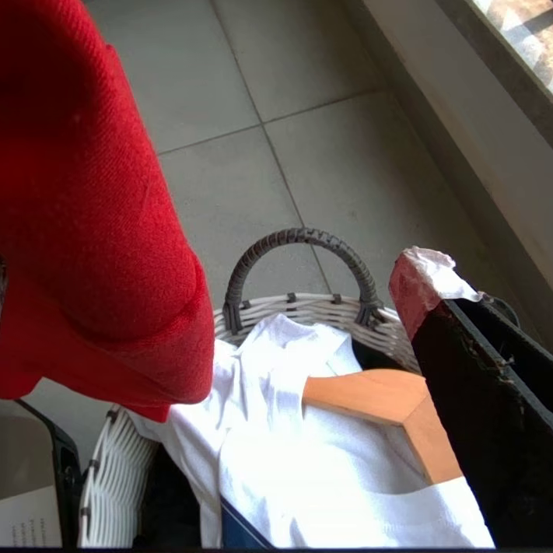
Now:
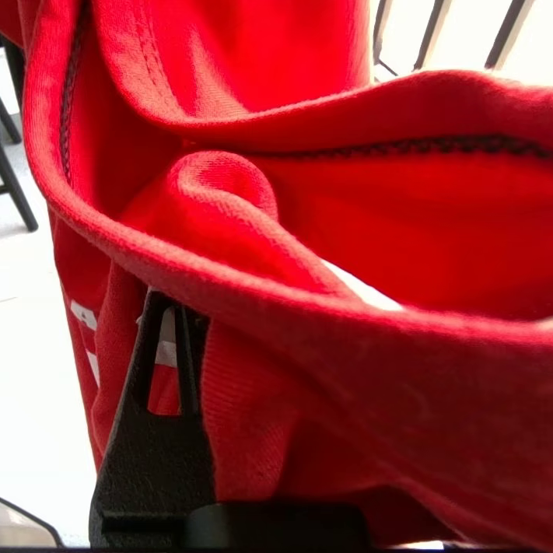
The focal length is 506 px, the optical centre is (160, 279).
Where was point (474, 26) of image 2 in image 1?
out of view
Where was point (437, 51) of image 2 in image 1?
out of view
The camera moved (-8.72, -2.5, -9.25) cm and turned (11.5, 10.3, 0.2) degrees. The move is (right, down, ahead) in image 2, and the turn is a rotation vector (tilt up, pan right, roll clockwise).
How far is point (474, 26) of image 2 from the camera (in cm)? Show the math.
Same point in image 1: out of view, so can't triangulate
Depth by eye: about 75.3 cm
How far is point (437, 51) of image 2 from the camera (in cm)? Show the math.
Same point in image 1: out of view, so can't triangulate
Depth by eye: about 80.0 cm
